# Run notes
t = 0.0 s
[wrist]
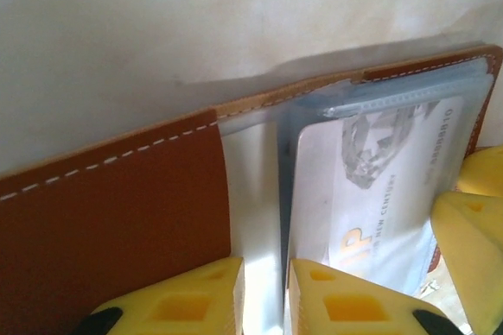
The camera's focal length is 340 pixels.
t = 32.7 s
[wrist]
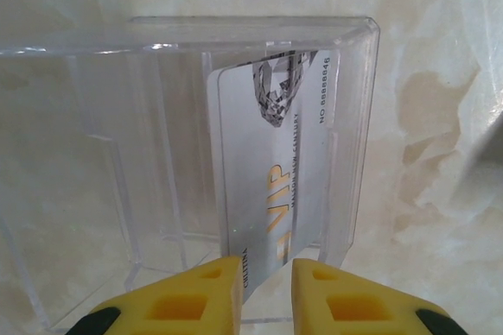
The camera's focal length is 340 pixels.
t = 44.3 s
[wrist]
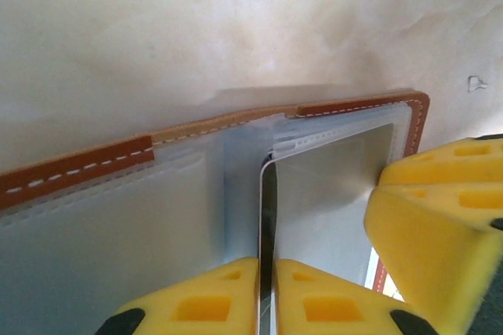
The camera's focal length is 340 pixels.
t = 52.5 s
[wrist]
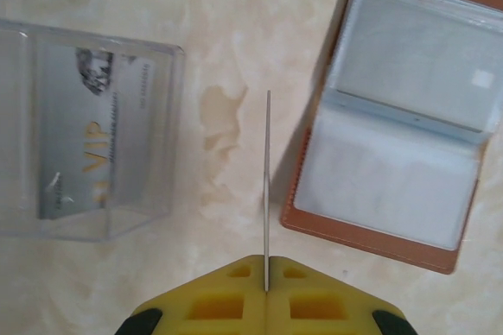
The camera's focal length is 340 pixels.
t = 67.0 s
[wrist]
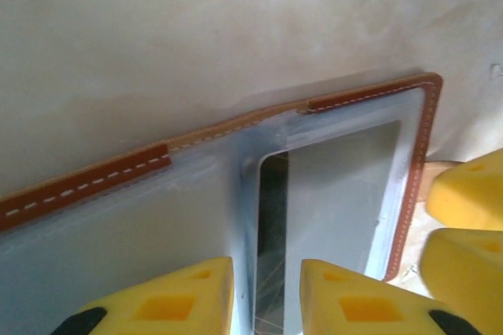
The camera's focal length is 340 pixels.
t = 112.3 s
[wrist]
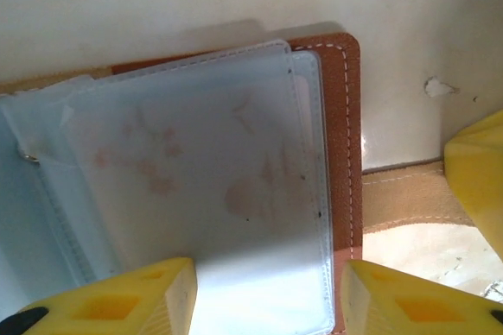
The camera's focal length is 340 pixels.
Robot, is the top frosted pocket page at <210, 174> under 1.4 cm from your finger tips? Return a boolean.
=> false
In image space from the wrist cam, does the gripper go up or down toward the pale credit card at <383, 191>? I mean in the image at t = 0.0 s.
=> Up, in the camera frame.
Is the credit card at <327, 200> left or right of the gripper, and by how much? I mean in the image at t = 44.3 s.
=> Should be 2.0 cm right.
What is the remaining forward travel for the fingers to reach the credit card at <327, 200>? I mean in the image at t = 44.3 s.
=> Looks like 2.8 cm.
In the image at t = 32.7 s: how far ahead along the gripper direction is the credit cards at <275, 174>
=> 3.3 cm.
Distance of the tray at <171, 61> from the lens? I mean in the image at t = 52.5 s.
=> About 19.7 cm from the camera.
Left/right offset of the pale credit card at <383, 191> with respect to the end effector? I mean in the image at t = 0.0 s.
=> 3.2 cm right, roughly.
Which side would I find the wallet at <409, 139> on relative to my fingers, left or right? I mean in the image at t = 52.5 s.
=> Going by the photo, right.
